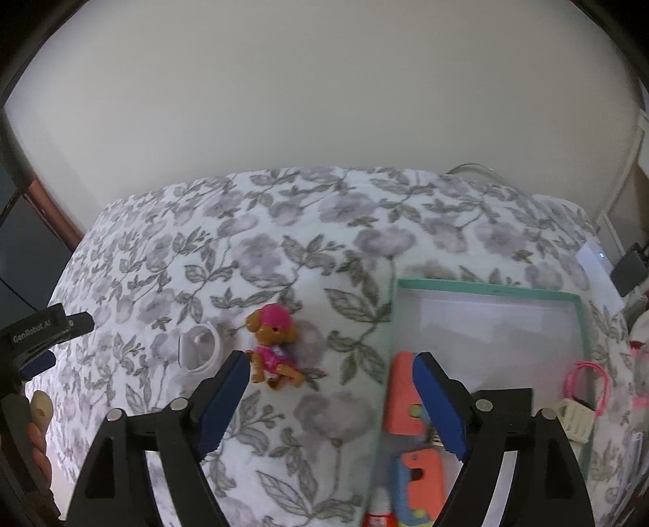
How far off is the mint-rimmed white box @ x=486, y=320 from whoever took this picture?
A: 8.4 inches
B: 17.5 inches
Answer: A
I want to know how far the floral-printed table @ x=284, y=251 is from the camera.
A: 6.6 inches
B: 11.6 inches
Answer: B
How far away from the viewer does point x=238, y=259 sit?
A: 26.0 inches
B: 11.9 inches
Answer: B
